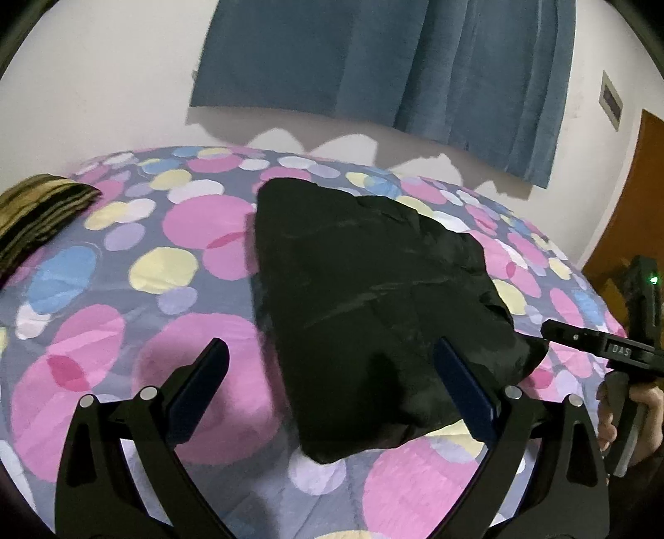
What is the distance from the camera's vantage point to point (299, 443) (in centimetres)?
17.1

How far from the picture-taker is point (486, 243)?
0.549 meters

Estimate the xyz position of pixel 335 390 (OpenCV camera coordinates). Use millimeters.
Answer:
(2, 70, 137)

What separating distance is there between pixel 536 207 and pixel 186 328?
1.630 metres

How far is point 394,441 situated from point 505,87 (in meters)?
1.095

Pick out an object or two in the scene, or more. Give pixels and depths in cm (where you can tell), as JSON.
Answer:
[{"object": "wooden door", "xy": [635, 216]}, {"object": "dotted bedspread", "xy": [137, 290], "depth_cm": 24.7}, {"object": "blue curtain", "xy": [394, 62], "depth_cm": 58.4}, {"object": "black puffy jacket", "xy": [374, 299], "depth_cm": 18.2}, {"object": "striped brown-yellow cushion", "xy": [37, 216]}]

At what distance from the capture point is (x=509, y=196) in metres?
1.030

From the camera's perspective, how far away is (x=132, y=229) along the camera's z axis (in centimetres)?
33.0

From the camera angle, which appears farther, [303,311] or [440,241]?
[440,241]

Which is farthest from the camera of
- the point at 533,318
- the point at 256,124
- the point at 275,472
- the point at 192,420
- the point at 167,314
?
the point at 256,124

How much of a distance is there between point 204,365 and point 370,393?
0.091m

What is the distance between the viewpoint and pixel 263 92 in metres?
0.577

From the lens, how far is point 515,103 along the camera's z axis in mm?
624

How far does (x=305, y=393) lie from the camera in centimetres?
14.3

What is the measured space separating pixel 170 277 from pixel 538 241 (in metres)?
1.051

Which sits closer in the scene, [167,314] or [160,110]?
[167,314]

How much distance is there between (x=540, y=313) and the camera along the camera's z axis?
0.385 meters

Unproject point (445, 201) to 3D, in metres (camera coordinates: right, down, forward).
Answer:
(0.332, -0.203, 0.683)
